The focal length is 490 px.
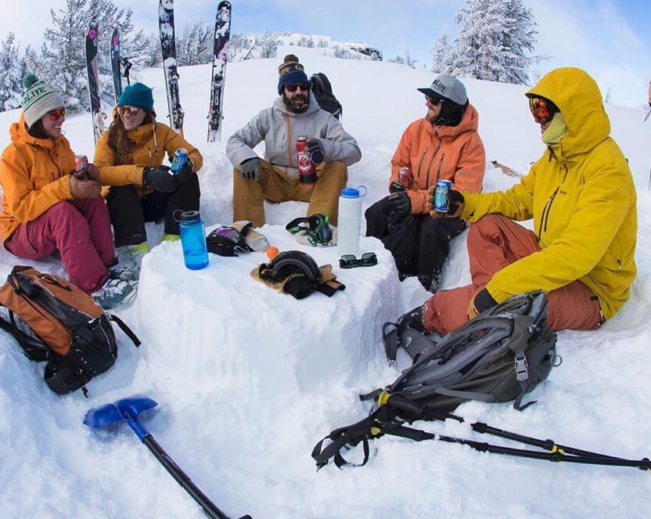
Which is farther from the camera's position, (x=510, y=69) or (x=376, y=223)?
(x=510, y=69)

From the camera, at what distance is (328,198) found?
166 inches

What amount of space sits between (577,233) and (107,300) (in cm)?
288

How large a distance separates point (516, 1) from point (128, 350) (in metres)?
21.5

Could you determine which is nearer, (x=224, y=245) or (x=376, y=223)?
(x=224, y=245)

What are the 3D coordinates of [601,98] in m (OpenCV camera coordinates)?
(1.43, -0.84, 2.56)

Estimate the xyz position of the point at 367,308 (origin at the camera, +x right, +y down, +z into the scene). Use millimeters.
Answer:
(235, 275, 2805)

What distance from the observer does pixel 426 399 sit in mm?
2283

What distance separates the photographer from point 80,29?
471 inches

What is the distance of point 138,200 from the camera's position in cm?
394

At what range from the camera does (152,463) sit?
2.23 meters

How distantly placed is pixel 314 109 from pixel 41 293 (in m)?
2.75

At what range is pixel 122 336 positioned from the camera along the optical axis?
9.87 feet

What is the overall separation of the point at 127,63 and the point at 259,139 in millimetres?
3453

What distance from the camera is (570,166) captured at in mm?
2749

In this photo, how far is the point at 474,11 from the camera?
1921 cm

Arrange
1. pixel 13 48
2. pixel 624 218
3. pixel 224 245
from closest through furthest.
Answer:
pixel 624 218, pixel 224 245, pixel 13 48

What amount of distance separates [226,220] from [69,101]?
929 centimetres

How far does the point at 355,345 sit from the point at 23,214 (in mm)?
2387

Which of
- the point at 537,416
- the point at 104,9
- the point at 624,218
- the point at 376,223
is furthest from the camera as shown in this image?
the point at 104,9

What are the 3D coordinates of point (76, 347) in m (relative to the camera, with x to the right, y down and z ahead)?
(-1.33, 0.47, 2.65)

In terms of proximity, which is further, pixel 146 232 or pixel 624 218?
pixel 146 232

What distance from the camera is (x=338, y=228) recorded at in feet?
10.3
